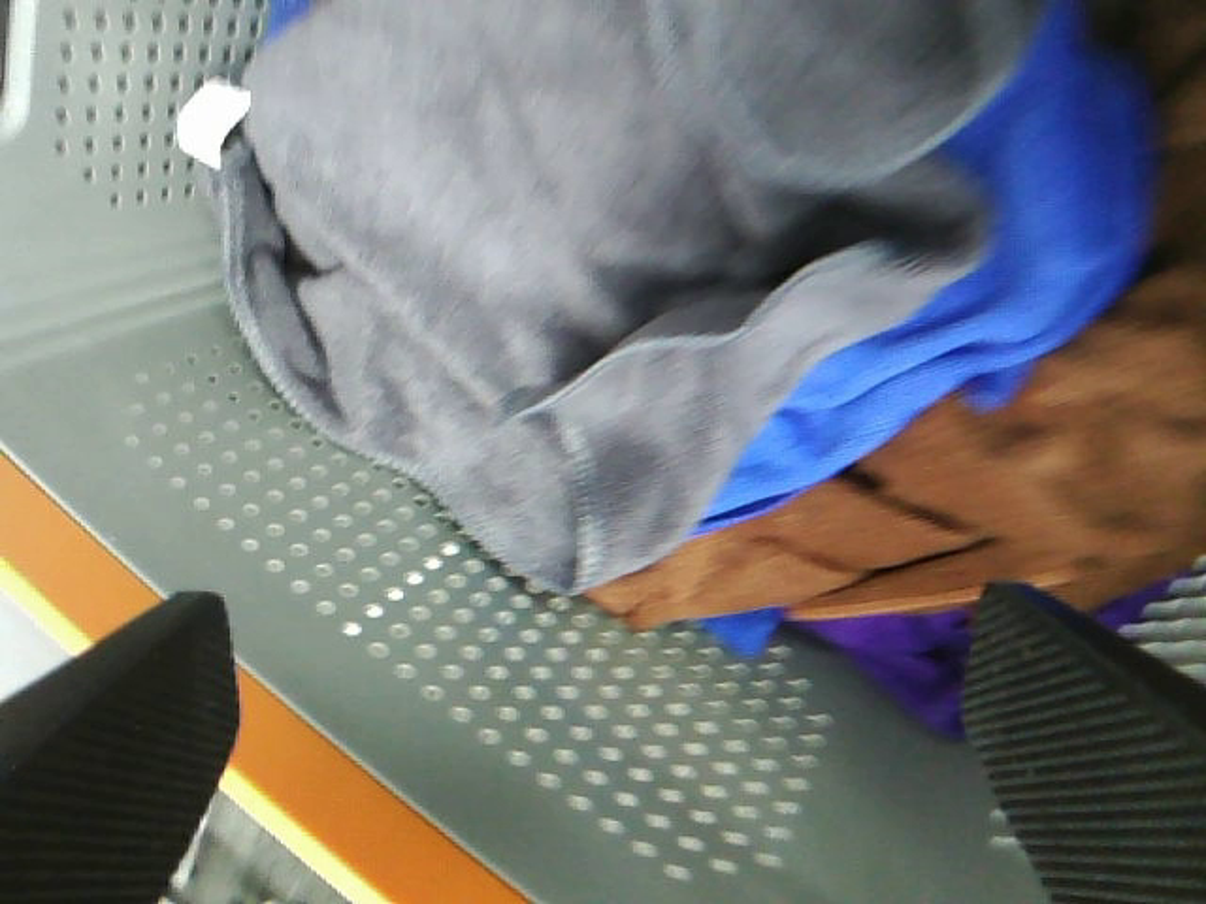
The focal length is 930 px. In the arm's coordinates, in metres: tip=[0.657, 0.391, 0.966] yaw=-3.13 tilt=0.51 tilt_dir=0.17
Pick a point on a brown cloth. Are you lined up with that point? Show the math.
Brown cloth: pixel (980, 490)
Going straight down, the gripper lands at: (870, 323)
Gap right in the image ~ 0.034 m
Gap up in the image ~ -0.042 m
Image right, in the arm's axes = (cos(yaw), sin(yaw)) = (cos(-3.13), sin(-3.13)) = (-1.000, -0.012)
Image up, in the arm's axes = (-sin(yaw), cos(yaw)) = (0.012, -1.000)
Move = gap right * image right + gap up * image up = 0.034 * (-1.000, -0.012) + (-0.042) * (0.012, -1.000) = (-0.035, 0.042) m
New position = tip + move = (0.657, 0.391) + (-0.035, 0.042) = (0.622, 0.433) m
Length of the move = sqrt((-0.035)**2 + 0.042**2) = 0.055 m
Lined up (within 0.02 m)? 0.055 >= 0.02, so no
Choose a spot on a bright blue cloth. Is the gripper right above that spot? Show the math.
Bright blue cloth: pixel (1018, 226)
Going straight down, the gripper lands at: (870, 323)
Gap right in the image ~ 0.028 m
Gap up in the image ~ 0.027 m
Image right, in the arm's axes = (cos(yaw), sin(yaw)) = (cos(-3.13), sin(-3.13)) = (-1.000, -0.012)
Image up, in the arm's axes = (-sin(yaw), cos(yaw)) = (0.012, -1.000)
Move = gap right * image right + gap up * image up = 0.028 * (-1.000, -0.012) + 0.027 * (0.012, -1.000) = (-0.028, -0.027) m
New position = tip + move = (0.657, 0.391) + (-0.028, -0.027) = (0.629, 0.364) m
Length of the move = sqrt((-0.028)**2 + (-0.027)**2) = 0.039 m
Lined up (within 0.02 m)? 0.039 >= 0.02, so no
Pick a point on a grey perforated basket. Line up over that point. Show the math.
Grey perforated basket: pixel (379, 624)
Going straight down, the gripper lands at: (870, 323)
Gap right in the image ~ -0.116 m
Gap up in the image ~ -0.096 m
Image right, in the arm's axes = (cos(yaw), sin(yaw)) = (cos(-3.13), sin(-3.13)) = (-1.000, -0.012)
Image up, in the arm's axes = (-sin(yaw), cos(yaw)) = (0.012, -1.000)
Move = gap right * image right + gap up * image up = -0.116 * (-1.000, -0.012) + (-0.096) * (0.012, -1.000) = (0.115, 0.097) m
New position = tip + move = (0.657, 0.391) + (0.115, 0.097) = (0.772, 0.488) m
Length of the move = sqrt(0.115**2 + 0.097**2) = 0.150 m
Already lined up (within 0.02 m)? 0.150 >= 0.02, so no
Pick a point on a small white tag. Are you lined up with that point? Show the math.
Small white tag: pixel (213, 123)
Going straight down, the gripper lands at: (870, 323)
Gap right in the image ~ -0.213 m
Gap up in the image ~ 0.033 m
Image right, in the arm's axes = (cos(yaw), sin(yaw)) = (cos(-3.13), sin(-3.13)) = (-1.000, -0.012)
Image up, in the arm's axes = (-sin(yaw), cos(yaw)) = (0.012, -1.000)
Move = gap right * image right + gap up * image up = -0.213 * (-1.000, -0.012) + 0.033 * (0.012, -1.000) = (0.213, -0.030) m
New position = tip + move = (0.657, 0.391) + (0.213, -0.030) = (0.870, 0.361) m
Length of the move = sqrt(0.213**2 + (-0.030)**2) = 0.215 m
Lined up (within 0.02 m)? 0.215 >= 0.02, so no
